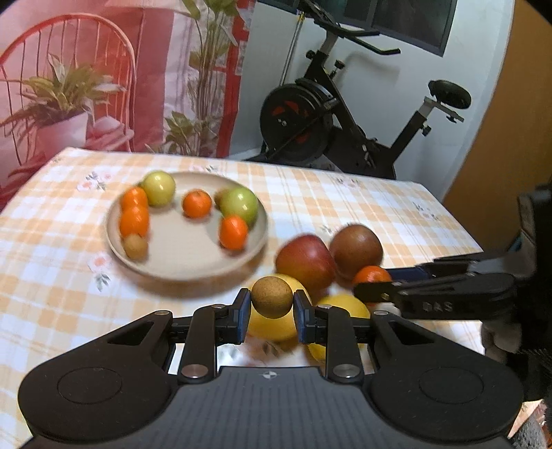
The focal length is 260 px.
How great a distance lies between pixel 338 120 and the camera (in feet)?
3.94

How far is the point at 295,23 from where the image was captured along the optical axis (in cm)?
124.6

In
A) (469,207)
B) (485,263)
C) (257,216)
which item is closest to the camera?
(485,263)

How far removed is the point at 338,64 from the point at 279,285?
1.29 m

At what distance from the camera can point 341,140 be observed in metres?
1.24

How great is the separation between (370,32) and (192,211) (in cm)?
99.6

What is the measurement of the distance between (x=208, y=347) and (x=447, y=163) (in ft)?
4.98

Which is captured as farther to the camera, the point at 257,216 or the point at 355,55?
the point at 355,55

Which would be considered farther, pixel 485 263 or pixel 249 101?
pixel 249 101

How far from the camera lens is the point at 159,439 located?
0.114 ft

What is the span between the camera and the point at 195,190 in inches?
12.07

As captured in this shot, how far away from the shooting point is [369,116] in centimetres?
131.8

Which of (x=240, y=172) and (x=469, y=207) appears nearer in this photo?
(x=240, y=172)

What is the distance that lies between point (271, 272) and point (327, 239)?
105 mm

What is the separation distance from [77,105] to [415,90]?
4.846 ft

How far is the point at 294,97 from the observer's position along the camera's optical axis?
49.51 inches

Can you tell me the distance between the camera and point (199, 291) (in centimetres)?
24.7

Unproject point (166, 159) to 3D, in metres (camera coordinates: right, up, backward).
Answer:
(-0.194, 0.140, -0.440)

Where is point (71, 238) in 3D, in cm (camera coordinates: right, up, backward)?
(-25.0, -0.5, -25.4)

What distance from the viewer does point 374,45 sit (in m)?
1.08

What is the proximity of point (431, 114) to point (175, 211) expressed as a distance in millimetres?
1392

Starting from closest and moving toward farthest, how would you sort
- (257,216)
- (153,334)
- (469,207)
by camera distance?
(153,334) → (257,216) → (469,207)

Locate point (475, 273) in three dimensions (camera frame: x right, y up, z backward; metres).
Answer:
(0.172, -0.033, -0.162)
